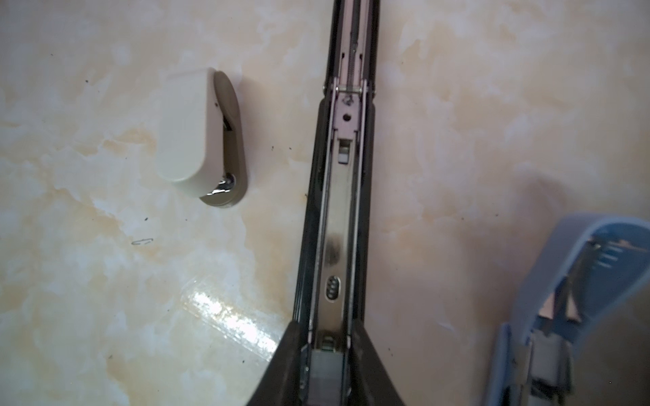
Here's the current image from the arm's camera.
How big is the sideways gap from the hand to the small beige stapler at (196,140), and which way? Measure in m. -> 0.052 m to the left.
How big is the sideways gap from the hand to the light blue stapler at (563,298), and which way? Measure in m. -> 0.102 m to the right.
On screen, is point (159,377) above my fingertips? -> No.
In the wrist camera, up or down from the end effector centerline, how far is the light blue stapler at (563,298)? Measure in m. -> 0.011 m up.
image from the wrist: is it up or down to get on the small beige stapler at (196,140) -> Up.
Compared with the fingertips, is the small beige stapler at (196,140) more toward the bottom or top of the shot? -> Top.
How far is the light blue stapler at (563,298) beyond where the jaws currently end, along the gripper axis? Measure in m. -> 0.005 m.
